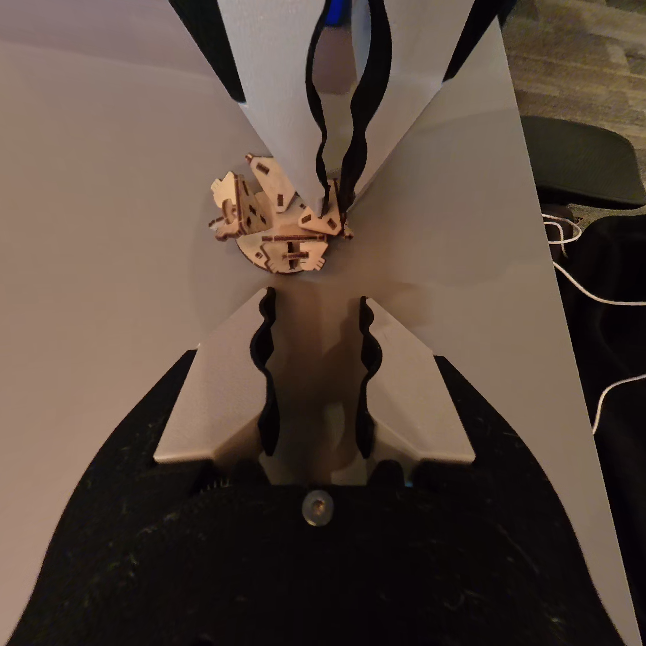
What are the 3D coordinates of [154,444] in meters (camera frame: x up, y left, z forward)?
(-0.029, 0.040, 0.064)

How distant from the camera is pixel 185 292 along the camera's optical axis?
14.5cm

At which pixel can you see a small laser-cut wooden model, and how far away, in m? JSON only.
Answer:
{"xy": [276, 223], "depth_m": 0.147}

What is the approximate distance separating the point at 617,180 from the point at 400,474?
0.437 meters

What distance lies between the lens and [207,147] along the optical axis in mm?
167

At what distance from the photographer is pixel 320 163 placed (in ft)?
0.342

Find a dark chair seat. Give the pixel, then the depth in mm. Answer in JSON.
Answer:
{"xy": [577, 160], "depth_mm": 289}

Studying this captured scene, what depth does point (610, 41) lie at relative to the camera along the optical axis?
1488 millimetres

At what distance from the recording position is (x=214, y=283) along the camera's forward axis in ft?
0.488

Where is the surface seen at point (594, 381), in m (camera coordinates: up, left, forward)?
(-0.038, -0.176, 0.176)

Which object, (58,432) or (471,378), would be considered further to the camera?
(471,378)

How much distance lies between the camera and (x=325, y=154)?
0.179 metres

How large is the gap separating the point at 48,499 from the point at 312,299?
14.8cm

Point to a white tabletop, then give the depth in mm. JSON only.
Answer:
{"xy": [104, 210], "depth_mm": 148}

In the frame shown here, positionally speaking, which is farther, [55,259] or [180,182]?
[180,182]

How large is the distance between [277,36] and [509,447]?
113mm

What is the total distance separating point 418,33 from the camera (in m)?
0.070

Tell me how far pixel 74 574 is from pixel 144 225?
0.502 feet

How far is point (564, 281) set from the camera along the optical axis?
8.55 inches
